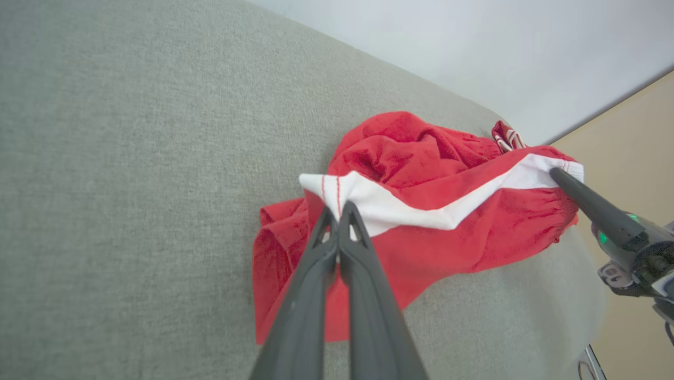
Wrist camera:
Q: How far does the camera sit from pixel (508, 344), in inches? Round it. Number only.
A: 9
Q: Say which is more distant from the camera: pixel (546, 151) or pixel (78, 161).
A: pixel (546, 151)
Q: I'd like to know how much farther pixel (429, 260) is than pixel (225, 367) from where the camera is. (in inches) Round it. Number only.
A: 2
Q: How far does pixel (282, 185) lie from the point of view of this shot, in inches? Round it. Number only.
A: 6
Q: From this vantage point, how far off is pixel (63, 281), in inches? Round it. Number only.
A: 4
Q: If I drew a straight line from pixel (429, 260) to pixel (282, 185), how long would it be, in inches? Round it. Number only.
A: 4
